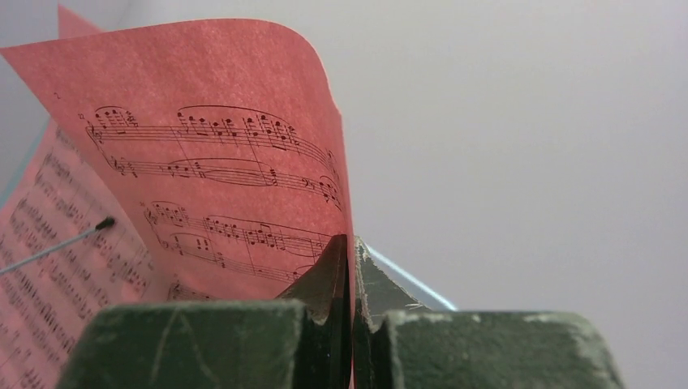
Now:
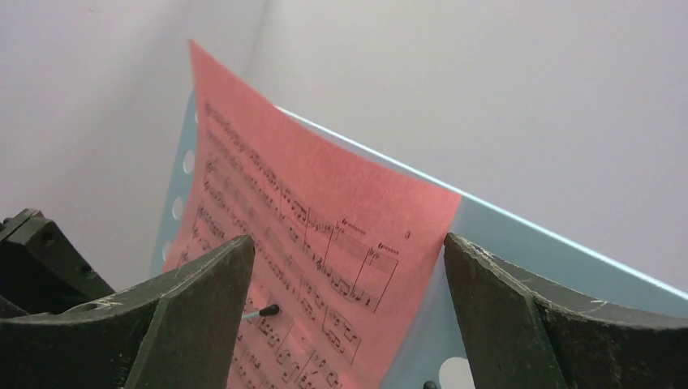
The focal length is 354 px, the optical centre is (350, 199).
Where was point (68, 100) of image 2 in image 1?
out of view
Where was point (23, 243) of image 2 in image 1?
out of view
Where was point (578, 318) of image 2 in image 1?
on the gripper
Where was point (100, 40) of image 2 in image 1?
out of view
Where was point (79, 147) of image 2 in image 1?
out of view
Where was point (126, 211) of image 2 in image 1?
out of view
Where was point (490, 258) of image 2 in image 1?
on the gripper
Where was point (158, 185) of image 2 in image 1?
out of view
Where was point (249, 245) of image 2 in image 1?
on the gripper
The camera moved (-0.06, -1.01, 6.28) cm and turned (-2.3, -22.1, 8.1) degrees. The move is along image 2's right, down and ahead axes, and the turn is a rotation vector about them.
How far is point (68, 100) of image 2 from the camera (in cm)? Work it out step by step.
Match in image 1: out of view, so can't triangulate
Depth ≈ 56.7 cm
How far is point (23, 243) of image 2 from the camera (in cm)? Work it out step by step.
Match in image 1: out of view, so can't triangulate
Depth ≈ 19.7 cm
